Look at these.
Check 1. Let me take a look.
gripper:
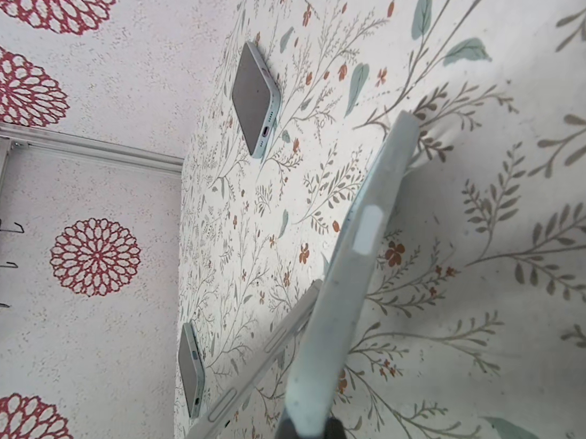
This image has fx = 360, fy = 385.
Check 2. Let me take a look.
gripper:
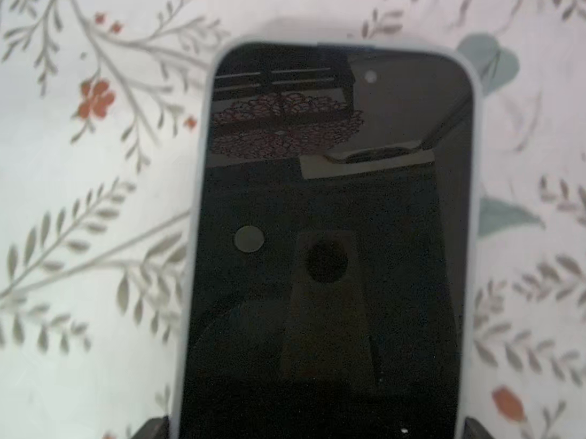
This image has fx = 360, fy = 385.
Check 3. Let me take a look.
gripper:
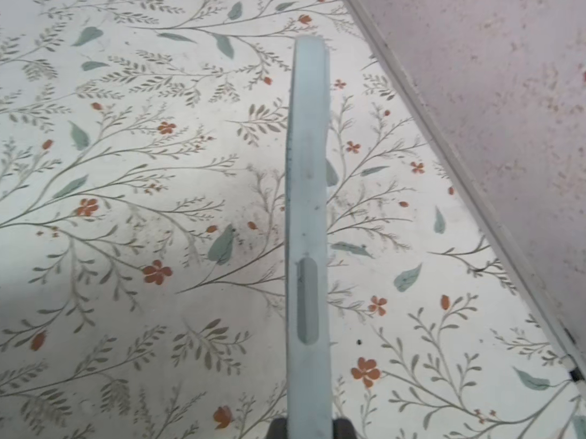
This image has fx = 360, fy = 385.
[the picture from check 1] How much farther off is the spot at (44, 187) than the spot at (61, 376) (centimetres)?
From the camera, the spot at (44, 187) is more distant than the spot at (61, 376) by 12.1 centimeters.

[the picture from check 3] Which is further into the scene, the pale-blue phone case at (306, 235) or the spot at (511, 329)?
Ranking the pale-blue phone case at (306, 235) and the spot at (511, 329) by depth, the farther comes out as the spot at (511, 329).

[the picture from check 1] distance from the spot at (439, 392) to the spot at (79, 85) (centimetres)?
In the real scene, the spot at (439, 392) and the spot at (79, 85) are separated by 82.9 centimeters, point to point.

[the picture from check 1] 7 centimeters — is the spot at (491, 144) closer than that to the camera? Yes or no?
No.

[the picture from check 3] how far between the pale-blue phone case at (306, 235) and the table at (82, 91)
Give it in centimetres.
As the crow flies, the pale-blue phone case at (306, 235) to the table at (82, 91) is 32.9 centimeters.

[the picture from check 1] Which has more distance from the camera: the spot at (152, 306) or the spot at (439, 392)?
Depth comparison of the spot at (439, 392) and the spot at (152, 306): the farther is the spot at (152, 306).

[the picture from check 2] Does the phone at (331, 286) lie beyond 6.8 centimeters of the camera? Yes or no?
Yes.

